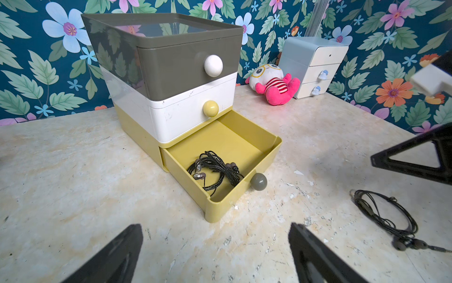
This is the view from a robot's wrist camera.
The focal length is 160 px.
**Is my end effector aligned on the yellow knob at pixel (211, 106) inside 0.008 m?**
no

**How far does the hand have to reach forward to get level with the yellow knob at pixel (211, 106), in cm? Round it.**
21 cm along the approach axis.

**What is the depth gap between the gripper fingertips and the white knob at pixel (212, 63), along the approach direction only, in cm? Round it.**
Estimated 19 cm.

